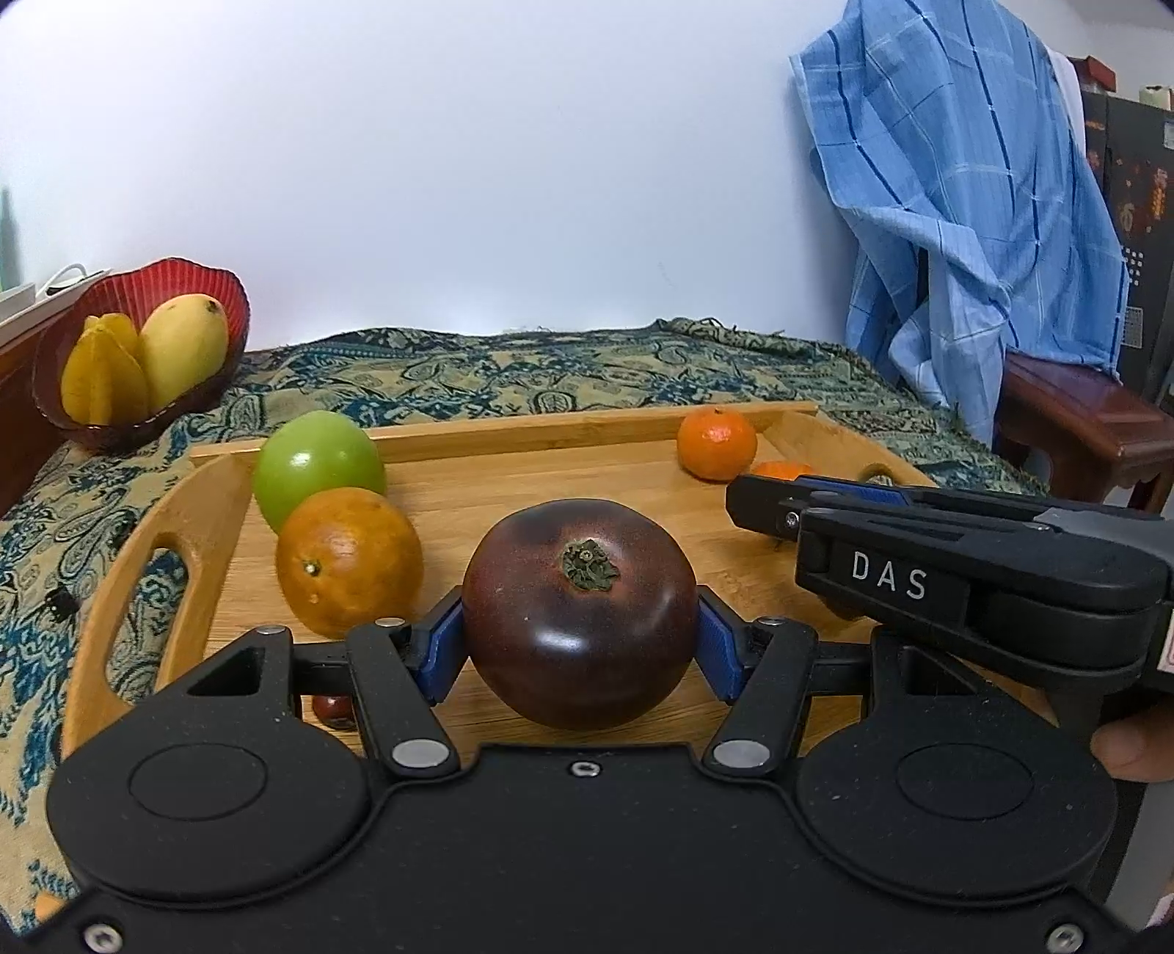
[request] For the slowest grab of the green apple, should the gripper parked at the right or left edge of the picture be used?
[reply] right
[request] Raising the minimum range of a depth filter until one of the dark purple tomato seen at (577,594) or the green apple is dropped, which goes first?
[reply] the dark purple tomato
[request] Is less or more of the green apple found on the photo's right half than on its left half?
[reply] less
